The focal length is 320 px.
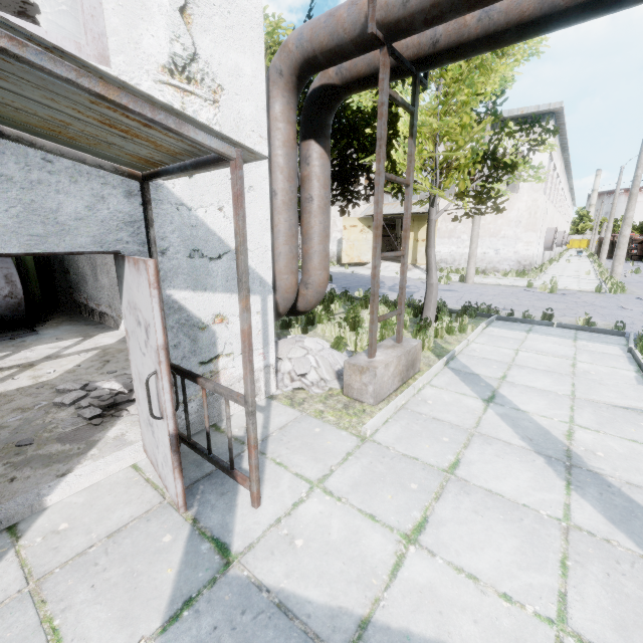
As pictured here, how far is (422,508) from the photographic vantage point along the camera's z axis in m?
2.97

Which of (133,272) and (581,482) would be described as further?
(581,482)

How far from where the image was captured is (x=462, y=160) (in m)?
7.46

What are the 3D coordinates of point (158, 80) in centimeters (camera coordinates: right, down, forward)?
(-161, -237, 317)

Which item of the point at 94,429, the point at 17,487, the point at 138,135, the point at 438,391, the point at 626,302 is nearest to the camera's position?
the point at 138,135

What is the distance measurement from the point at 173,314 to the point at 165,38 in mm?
2757

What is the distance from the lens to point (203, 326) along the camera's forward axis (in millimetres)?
3990

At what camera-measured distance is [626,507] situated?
9.82 feet

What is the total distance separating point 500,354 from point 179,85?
7.24 m

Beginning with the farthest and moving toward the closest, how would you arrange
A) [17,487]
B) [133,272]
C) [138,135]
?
[17,487] > [133,272] > [138,135]

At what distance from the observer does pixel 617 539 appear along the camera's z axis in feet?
8.79

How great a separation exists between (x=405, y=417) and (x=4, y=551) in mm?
4205

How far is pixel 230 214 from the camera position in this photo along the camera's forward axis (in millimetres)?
4047

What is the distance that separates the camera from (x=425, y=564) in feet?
8.10

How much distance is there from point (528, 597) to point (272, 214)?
5.40 m

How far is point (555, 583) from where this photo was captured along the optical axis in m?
2.33

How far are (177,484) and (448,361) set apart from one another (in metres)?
5.44

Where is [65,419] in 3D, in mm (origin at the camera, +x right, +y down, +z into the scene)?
(-3361, 1288, 4227)

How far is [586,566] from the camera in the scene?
246 cm

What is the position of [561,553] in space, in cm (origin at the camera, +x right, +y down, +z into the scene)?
(191, 184, 256)

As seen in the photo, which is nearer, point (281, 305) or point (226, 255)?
point (226, 255)

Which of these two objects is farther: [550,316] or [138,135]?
[550,316]

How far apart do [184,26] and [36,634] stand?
16.9ft
